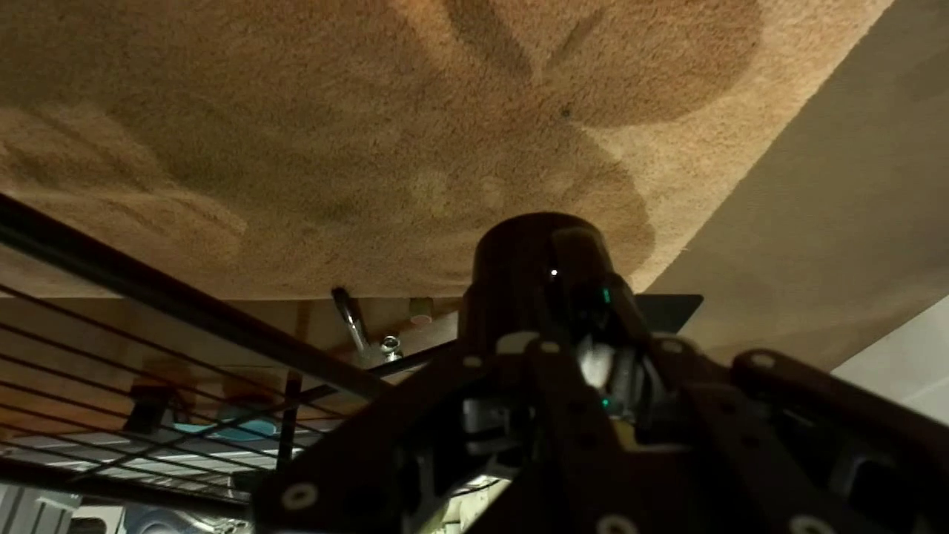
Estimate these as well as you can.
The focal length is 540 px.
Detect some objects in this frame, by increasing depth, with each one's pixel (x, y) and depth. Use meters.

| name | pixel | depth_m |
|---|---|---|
| beige carpet | [254, 149] | 0.324 |
| black wire rack | [165, 394] | 0.600 |
| teal plastic object | [255, 429] | 0.635 |

